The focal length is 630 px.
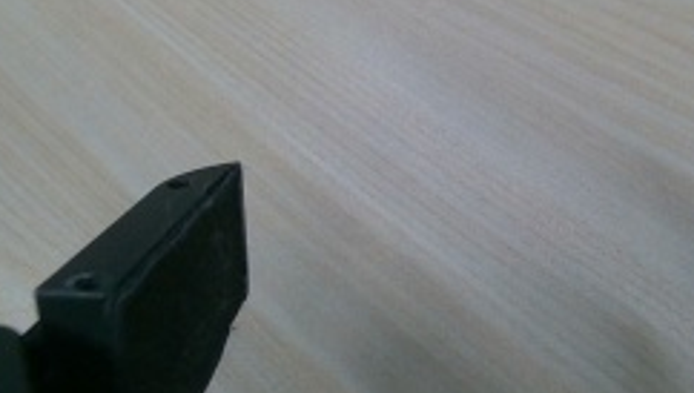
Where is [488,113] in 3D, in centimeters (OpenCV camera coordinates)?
(3.4, -2.0, 14.6)

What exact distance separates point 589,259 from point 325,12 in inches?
3.68

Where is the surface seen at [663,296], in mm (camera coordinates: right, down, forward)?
(64, 21, 121)

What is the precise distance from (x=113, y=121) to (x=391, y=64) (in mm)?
71

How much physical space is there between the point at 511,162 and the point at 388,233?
0.033 m

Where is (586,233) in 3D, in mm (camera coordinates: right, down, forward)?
(51, 8, 129)

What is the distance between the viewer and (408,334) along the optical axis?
0.128 metres

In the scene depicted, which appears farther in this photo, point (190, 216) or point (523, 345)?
point (523, 345)

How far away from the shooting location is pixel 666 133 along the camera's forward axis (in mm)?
135

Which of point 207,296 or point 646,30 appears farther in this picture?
point 646,30

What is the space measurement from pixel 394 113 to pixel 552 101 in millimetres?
38

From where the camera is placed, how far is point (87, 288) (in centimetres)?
6.7

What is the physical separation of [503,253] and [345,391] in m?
0.042

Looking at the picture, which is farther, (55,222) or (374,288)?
(55,222)

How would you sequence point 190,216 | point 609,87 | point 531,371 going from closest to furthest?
1. point 190,216
2. point 531,371
3. point 609,87

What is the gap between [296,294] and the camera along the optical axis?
0.446ft

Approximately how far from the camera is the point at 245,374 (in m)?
0.131

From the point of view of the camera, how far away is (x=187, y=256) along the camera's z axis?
79 millimetres

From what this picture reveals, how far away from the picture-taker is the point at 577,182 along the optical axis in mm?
134

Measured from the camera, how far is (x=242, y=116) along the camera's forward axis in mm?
157

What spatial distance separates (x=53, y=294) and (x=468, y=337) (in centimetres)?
8.2

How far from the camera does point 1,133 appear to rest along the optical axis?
0.168m

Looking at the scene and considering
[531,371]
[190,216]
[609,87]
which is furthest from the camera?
[609,87]
